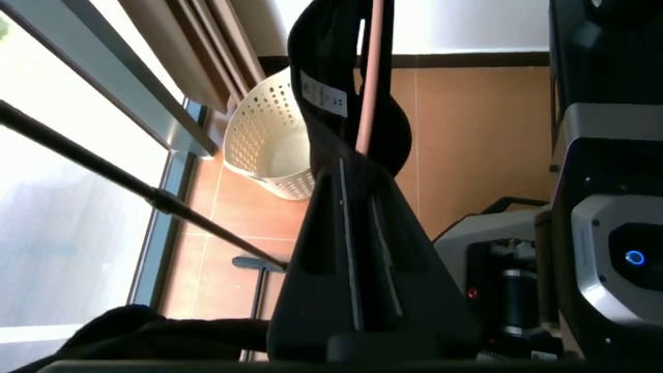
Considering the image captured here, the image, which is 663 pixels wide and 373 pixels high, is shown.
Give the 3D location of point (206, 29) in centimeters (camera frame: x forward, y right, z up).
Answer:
(115.7, -41.9, 54.4)

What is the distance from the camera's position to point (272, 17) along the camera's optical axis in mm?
1345

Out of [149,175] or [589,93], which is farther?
[149,175]

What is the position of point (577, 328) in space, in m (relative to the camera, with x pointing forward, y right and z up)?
(0.352, 0.266, -0.152)

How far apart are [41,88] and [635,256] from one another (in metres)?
1.260

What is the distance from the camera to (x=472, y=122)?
136.8 cm

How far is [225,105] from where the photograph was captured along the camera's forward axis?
1.484 meters

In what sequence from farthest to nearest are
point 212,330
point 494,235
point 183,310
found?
point 183,310 > point 494,235 > point 212,330

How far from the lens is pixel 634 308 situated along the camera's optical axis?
0.336 metres

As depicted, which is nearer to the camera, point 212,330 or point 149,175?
point 212,330

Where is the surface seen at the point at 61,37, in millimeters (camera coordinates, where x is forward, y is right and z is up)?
(855, -683, 382)

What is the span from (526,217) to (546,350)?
0.343 meters

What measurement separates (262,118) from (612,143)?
113.8cm

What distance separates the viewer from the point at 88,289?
3.645 ft

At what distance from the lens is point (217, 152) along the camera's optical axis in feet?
5.026

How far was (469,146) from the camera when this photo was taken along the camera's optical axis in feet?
4.384

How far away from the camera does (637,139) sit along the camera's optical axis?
15.07 inches

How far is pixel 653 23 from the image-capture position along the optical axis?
1.378 ft

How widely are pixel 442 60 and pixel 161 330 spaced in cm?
149.0

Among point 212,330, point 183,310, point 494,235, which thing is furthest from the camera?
point 183,310

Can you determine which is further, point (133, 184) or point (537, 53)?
point (537, 53)

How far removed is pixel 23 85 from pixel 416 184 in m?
1.241

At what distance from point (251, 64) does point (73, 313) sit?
3.526ft
